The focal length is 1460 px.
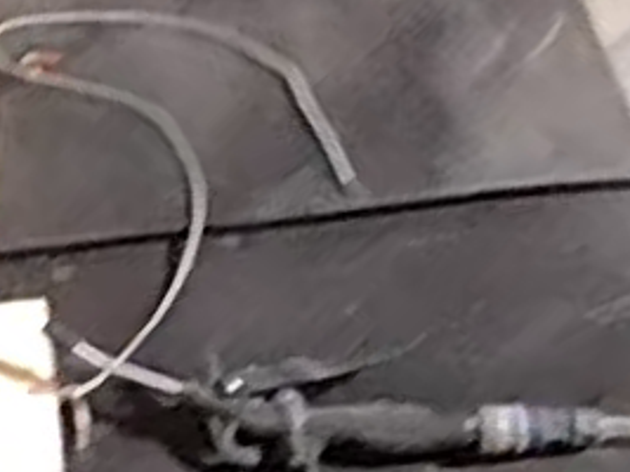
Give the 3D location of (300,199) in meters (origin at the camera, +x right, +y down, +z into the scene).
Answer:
(-0.010, -0.024, 0.958)

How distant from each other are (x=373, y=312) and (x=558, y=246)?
127mm

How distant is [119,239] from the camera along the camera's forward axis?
3.081 feet

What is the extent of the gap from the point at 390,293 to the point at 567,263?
0.114 m

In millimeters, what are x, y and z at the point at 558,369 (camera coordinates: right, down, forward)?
(151, 83, 933)

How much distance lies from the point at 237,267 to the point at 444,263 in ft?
0.439

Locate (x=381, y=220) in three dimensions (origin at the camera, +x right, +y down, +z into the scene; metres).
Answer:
(0.042, -0.010, 0.965)

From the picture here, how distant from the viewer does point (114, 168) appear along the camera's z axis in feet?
3.172

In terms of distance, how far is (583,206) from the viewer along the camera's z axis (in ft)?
3.208

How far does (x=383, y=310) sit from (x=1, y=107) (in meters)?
0.292

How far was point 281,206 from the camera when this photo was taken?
3.135 feet

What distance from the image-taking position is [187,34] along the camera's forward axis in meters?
1.042

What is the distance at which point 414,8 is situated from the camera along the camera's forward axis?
1061 mm

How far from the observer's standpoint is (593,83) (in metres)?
0.996

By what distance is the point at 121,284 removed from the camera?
922 millimetres

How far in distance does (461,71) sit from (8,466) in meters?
0.416

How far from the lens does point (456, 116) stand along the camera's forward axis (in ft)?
3.315

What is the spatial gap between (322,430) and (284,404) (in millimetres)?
26
